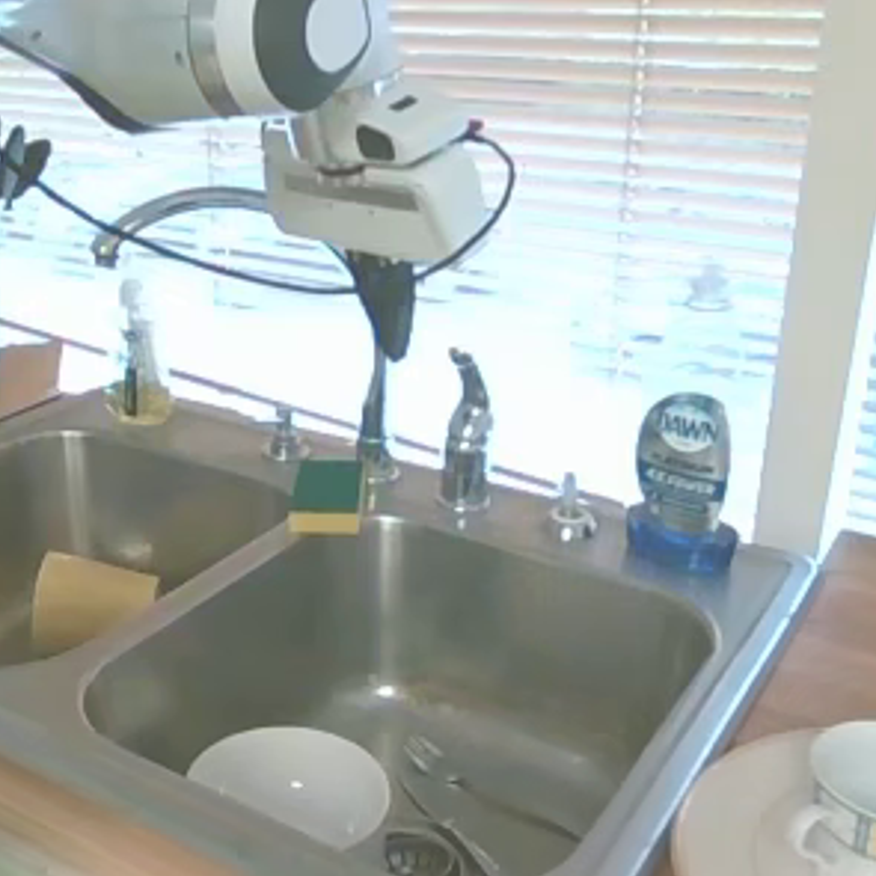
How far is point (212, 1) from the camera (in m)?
0.671
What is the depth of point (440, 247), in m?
0.786
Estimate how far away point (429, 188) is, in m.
0.759
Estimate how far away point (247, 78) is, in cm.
67.6
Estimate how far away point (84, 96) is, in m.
0.736
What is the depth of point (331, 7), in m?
0.683
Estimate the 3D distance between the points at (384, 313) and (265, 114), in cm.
22.4
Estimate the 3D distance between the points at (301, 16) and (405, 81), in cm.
14.2
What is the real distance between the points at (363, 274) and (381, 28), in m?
0.185
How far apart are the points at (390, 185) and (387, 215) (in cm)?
2.5
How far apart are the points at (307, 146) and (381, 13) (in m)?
0.098
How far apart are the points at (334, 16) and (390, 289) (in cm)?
22.6
